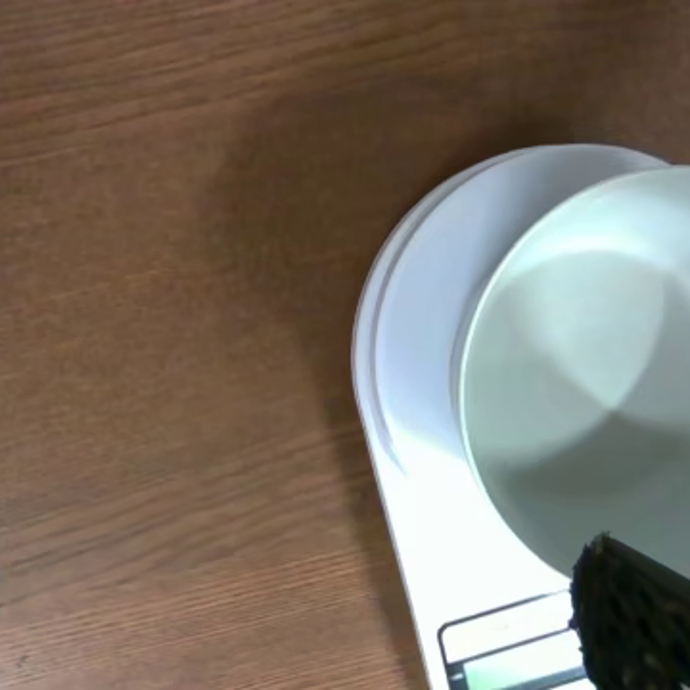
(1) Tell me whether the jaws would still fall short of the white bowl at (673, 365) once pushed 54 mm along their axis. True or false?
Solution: true
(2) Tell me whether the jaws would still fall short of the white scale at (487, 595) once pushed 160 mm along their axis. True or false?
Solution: false
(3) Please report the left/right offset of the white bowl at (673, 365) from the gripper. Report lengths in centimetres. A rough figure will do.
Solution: right: 13
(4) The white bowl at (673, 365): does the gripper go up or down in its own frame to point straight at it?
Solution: down
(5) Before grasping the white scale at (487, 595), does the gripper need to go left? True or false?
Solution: false
